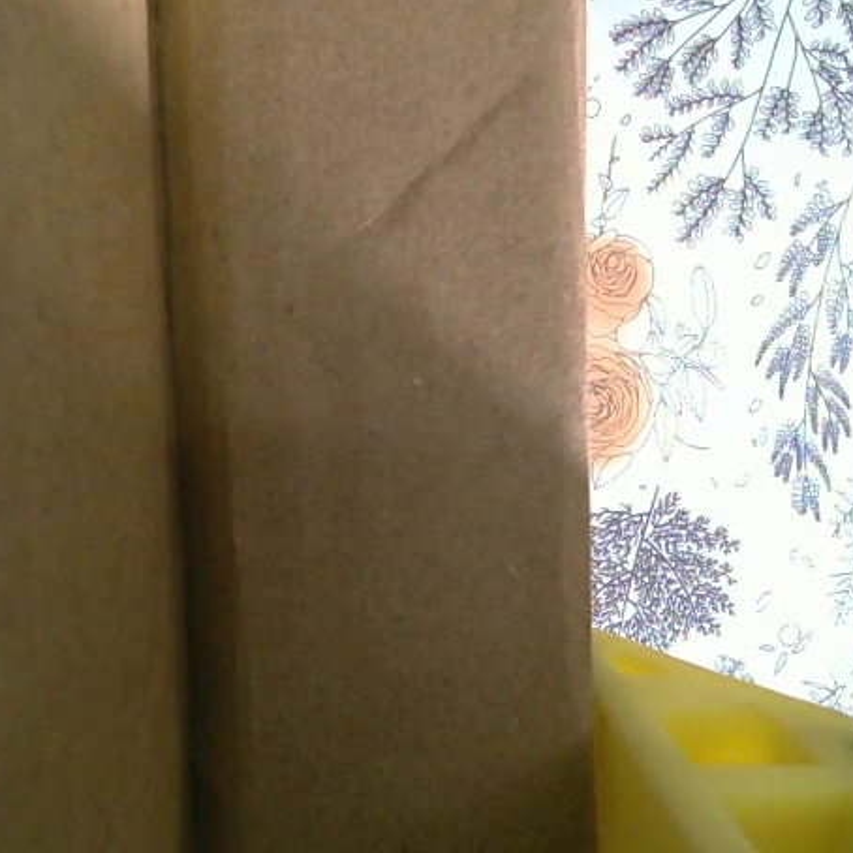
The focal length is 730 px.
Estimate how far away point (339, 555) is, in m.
0.06
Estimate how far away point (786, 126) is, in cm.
23.9
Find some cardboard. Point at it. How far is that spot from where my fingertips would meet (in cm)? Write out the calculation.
Where the fingertips would meet: at (388, 671), depth ~ 9.4 cm
Cardboard: at (374, 106), depth ~ 6.4 cm
Ahead = object depth - fingertip depth = 6.4 - 9.4 = -3.0 cm
Right of the fingertips ~ -0.2 cm
Down from the fingertips ~ -6.0 cm
Straight-line distance = sqrt(ahead**2 + right**2 + down**2) = sqrt((-3.0)**2 + (-0.2)**2 + (-6.0)**2) = 6.7 cm
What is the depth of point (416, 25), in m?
0.07
